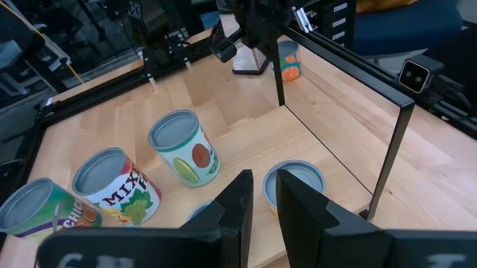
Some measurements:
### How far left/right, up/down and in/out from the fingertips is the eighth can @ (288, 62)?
8.7 cm to the right, 2.9 cm up and 42.1 cm forward to get there.

